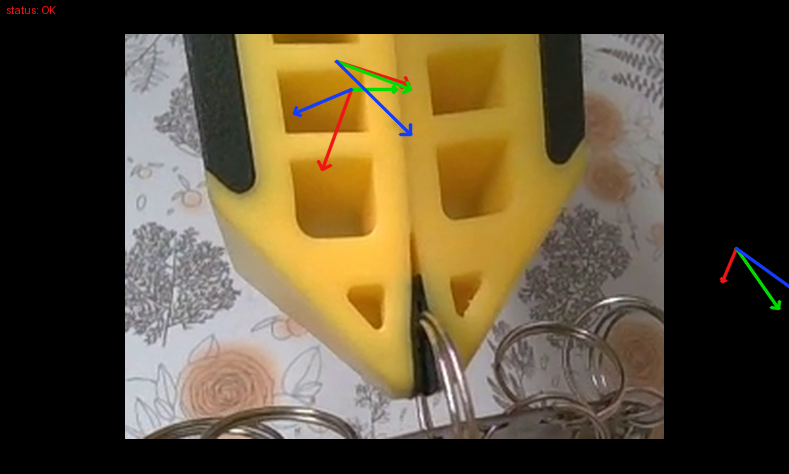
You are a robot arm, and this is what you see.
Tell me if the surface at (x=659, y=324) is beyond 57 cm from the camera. no
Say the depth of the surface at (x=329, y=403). about 32.5 cm
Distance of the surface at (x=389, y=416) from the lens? about 32.6 cm
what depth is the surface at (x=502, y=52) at about 10.1 cm
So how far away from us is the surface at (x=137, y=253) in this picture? about 35.0 cm
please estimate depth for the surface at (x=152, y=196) about 36.6 cm
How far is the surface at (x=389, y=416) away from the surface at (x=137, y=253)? about 13.6 cm
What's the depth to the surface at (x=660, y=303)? about 37.8 cm
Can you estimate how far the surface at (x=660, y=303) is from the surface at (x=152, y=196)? about 25.6 cm
